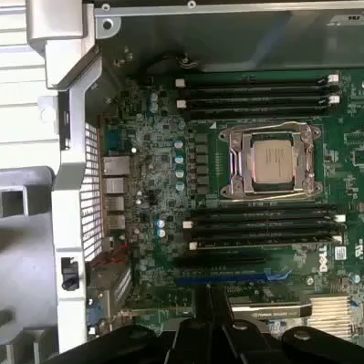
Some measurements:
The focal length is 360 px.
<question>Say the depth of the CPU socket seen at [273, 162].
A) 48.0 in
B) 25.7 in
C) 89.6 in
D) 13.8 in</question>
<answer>D</answer>
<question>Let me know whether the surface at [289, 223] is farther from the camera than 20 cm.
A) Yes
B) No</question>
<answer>A</answer>
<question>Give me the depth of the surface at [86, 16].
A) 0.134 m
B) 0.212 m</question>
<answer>B</answer>
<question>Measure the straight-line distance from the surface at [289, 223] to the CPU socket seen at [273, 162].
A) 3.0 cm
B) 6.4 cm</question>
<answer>B</answer>
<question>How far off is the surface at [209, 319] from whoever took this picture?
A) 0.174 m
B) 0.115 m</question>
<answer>B</answer>
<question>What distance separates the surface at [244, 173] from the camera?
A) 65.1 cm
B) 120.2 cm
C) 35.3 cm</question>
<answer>C</answer>
